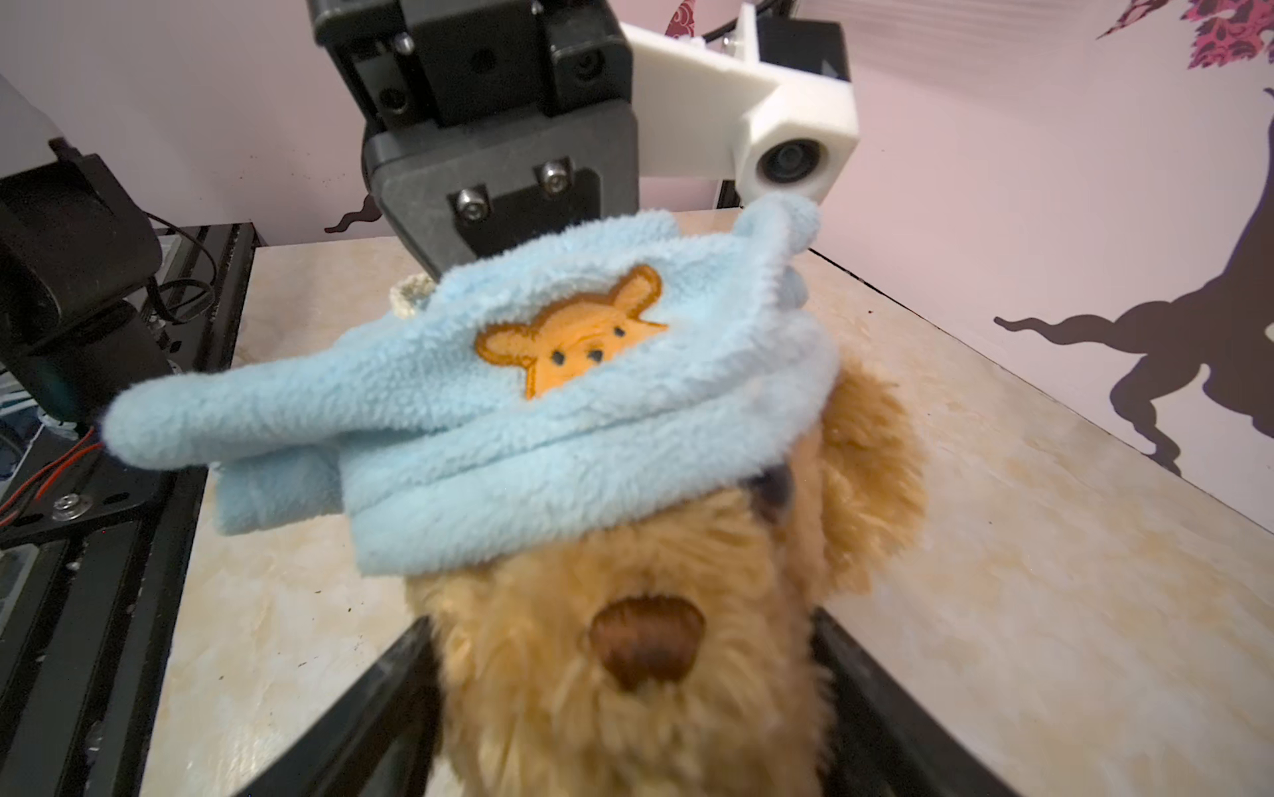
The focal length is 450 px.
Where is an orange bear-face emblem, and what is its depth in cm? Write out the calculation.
Pixel: (586, 327)
Edges: (504, 365), (653, 303)
Size in pixels = sqrt((653 - 504)**2 + (365 - 303)**2) = 161 px
Real size ~ 3.1 cm
Distance from the camera = focal length * real size / size in pixels = 450 * 3.1 / 161 = 8.7 cm
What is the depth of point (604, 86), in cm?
11.0
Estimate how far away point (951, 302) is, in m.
0.556
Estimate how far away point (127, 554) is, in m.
0.242
